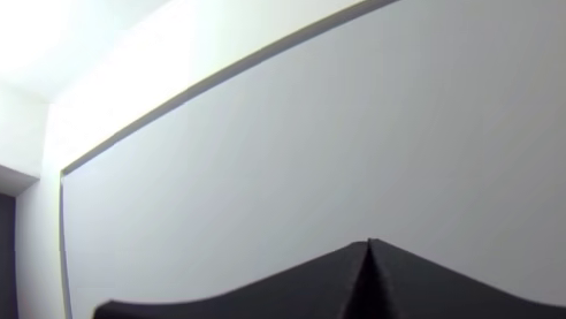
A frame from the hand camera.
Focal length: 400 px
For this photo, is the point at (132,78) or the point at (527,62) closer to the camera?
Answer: the point at (527,62)
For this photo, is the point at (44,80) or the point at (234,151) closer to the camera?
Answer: the point at (234,151)
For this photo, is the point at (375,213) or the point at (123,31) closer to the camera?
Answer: the point at (375,213)
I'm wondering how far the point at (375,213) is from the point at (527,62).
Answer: ~36.7 centimeters
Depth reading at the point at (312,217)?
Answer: ~69.5 centimeters
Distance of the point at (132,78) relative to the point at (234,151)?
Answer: ~55.2 centimeters
